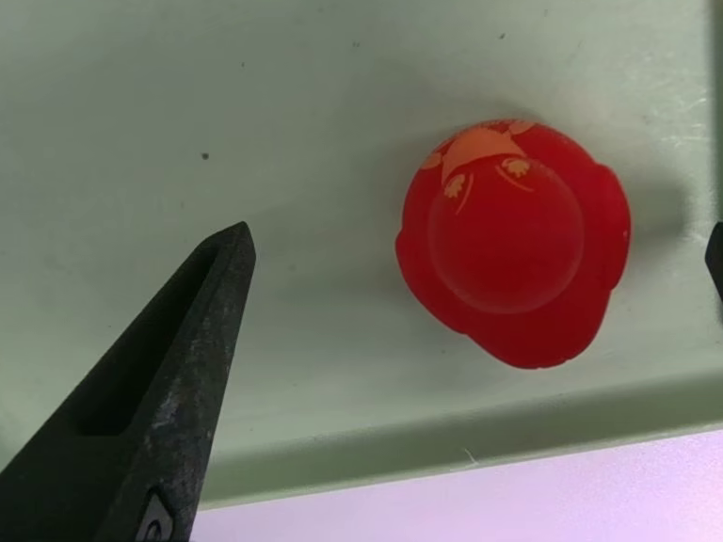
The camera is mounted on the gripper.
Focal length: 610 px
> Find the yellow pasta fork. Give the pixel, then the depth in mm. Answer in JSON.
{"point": null, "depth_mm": null}
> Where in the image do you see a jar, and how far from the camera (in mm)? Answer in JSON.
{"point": null, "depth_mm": null}
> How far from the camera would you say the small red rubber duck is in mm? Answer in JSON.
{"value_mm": 98}
